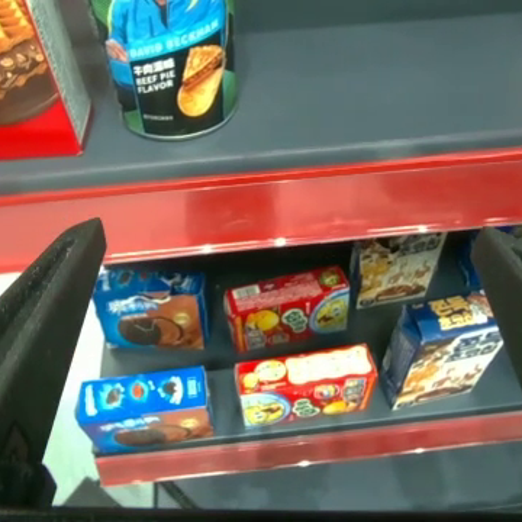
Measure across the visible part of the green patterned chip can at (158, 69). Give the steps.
Actual size ≈ 5.9 cm
Edges: (112, 71), (231, 66)
Size in pixels = √((231 − 112)² + (71 − 66)²) = 119 px
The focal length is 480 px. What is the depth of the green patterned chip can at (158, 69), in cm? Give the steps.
Depth = focal length × actual size / size in pixels = 480 × 5.9 / 119 = 23.8 cm
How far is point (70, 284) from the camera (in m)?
0.103
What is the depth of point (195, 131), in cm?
25.2
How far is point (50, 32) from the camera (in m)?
0.213
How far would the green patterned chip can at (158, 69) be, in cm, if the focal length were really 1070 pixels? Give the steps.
Depth = focal length × actual size / size in pixels = 1070 × 5.9 / 119 = 53.1 cm
